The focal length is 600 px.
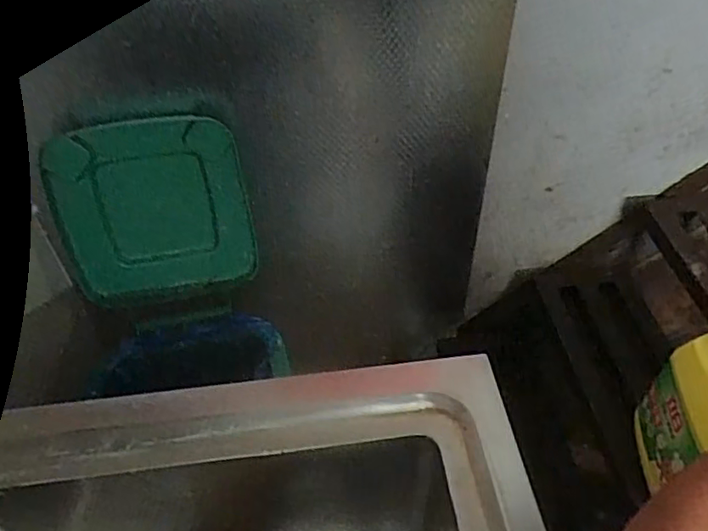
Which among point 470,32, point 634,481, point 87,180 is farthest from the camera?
point 634,481

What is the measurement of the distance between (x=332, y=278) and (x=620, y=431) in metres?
0.690

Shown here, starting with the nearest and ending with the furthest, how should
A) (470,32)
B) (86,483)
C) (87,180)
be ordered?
(86,483) < (470,32) < (87,180)

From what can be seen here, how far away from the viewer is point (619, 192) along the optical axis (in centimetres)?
127.3

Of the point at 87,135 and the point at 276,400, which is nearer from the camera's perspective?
the point at 276,400

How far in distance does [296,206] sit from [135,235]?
31.4 centimetres

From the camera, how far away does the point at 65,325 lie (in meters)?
1.067

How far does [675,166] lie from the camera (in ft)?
4.053

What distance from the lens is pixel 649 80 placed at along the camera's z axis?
3.515 ft

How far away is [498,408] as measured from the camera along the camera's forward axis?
1.948 ft

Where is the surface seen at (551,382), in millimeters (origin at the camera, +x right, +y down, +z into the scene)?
(435, 257, 1317)

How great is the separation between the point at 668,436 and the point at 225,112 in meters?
0.868

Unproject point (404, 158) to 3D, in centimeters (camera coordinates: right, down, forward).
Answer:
(9.6, -20.5, 114.0)

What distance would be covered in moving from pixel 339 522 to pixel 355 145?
2.166ft

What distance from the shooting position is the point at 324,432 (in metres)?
0.583

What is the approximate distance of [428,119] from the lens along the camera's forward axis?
3.509ft

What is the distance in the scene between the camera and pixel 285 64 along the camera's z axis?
945mm

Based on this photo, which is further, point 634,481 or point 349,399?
point 634,481

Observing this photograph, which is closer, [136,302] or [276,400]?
[276,400]

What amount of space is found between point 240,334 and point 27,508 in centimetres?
50.6

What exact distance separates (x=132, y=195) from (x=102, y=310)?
0.216 meters

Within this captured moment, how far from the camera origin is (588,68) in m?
1.032

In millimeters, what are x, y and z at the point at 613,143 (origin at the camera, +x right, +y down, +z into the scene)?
(511, -240, 1177)
